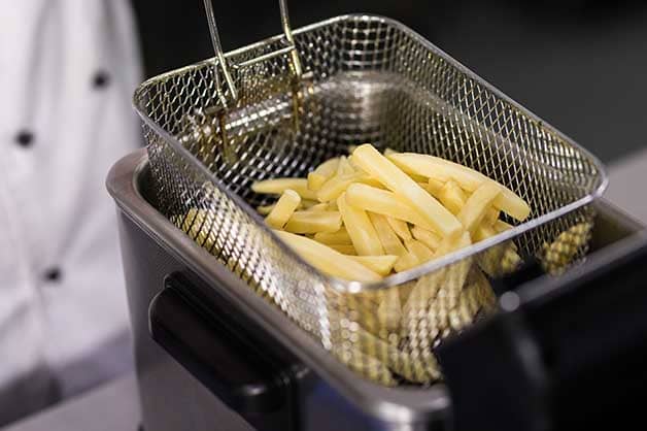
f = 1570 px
What's the end-to-end length of the basket rim near <417, 269>?
[a] 8.3 inches [b] 1.8 inches [c] 3.9 inches
[a]

Report the longest visible dimension of the french fry near <462, 178>.
[a] 1.8 inches [b] 1.1 inches [c] 0.7 inches [d] 3.1 inches
[d]

